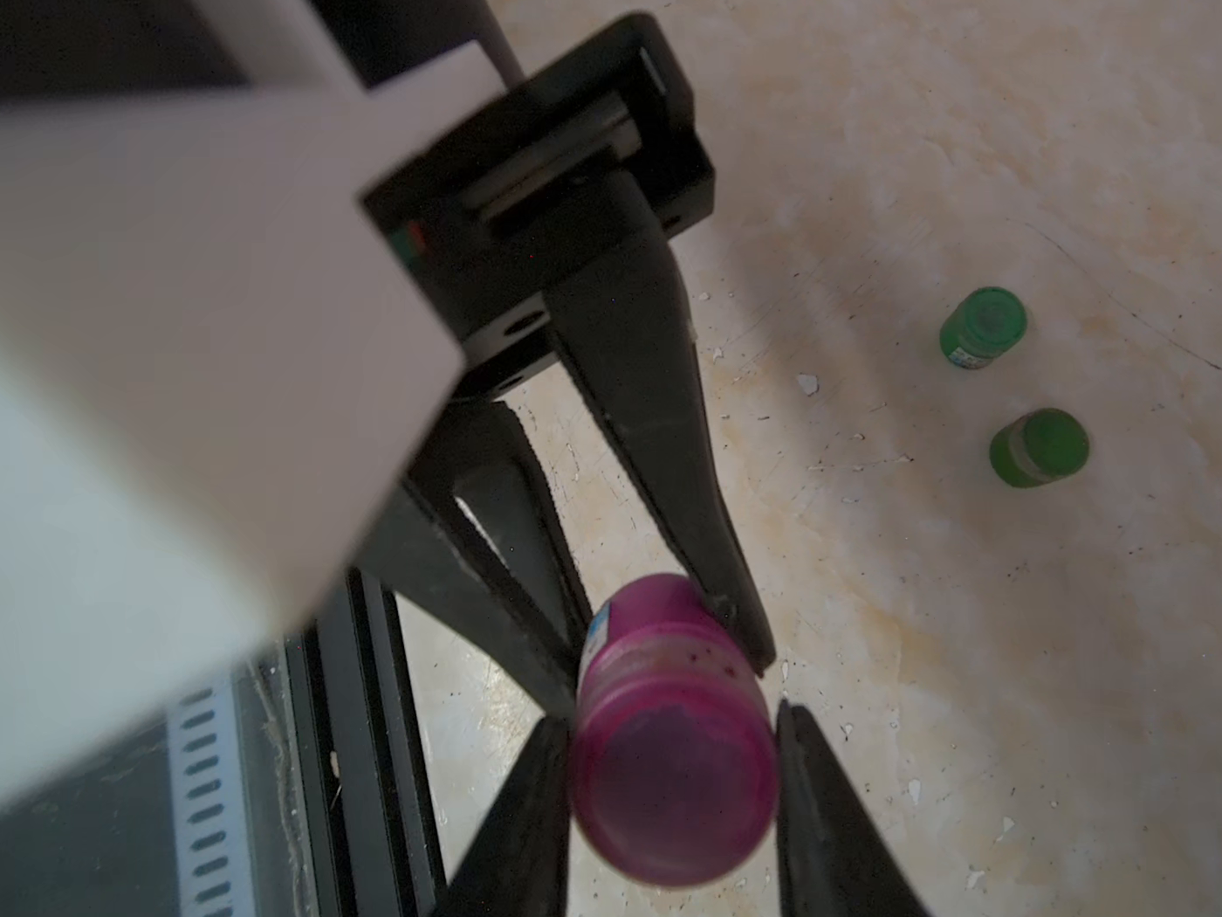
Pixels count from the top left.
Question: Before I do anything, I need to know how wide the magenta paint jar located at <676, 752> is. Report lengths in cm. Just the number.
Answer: 2.9

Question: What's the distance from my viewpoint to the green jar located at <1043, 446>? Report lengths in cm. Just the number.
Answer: 28.8

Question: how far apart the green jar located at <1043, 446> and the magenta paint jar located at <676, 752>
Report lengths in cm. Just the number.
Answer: 27.5

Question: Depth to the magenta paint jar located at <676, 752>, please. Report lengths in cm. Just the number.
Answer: 8.6

